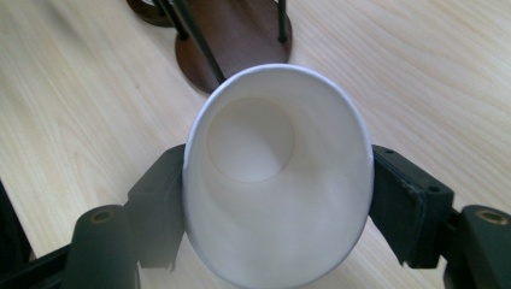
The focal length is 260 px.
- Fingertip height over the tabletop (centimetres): 10
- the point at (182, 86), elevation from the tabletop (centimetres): 0
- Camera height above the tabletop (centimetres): 21
